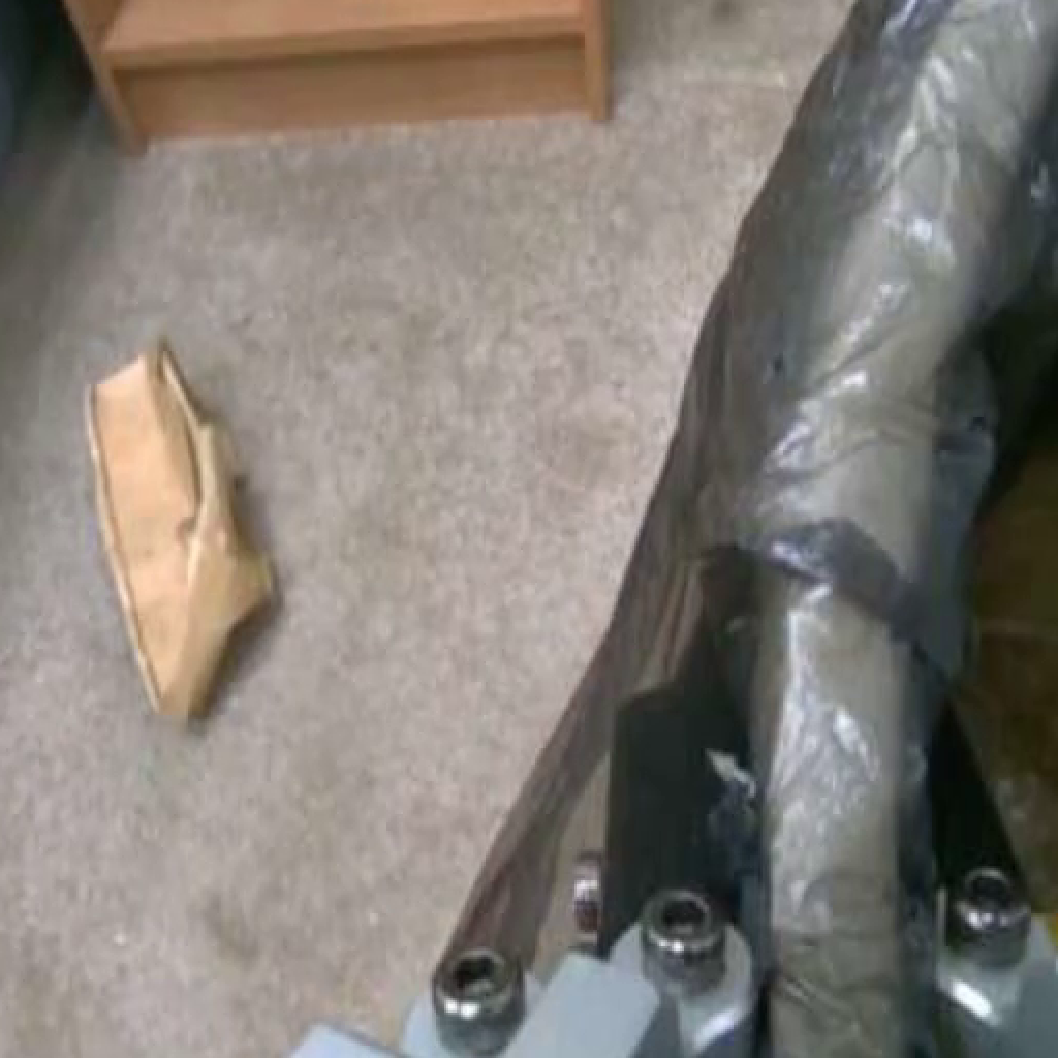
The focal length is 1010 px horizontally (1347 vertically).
Guess the length of the brown paper bag. I need it in meters. Answer in a sentence. Taking its longest dimension, the brown paper bag measures about 0.186 meters.
